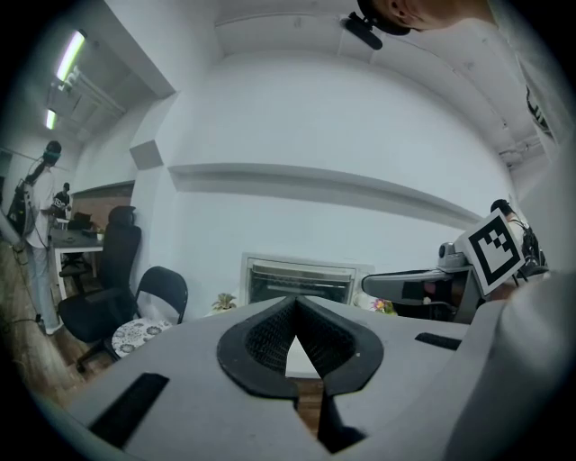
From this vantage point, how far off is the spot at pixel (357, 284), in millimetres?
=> 387 millimetres
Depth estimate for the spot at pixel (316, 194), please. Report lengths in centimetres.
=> 87.2 centimetres
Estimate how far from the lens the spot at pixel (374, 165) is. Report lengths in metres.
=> 0.716 metres
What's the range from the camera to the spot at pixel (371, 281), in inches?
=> 5.9 inches
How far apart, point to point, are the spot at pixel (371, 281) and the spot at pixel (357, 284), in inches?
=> 11.1 inches
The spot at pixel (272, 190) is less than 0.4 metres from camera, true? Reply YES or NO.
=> NO
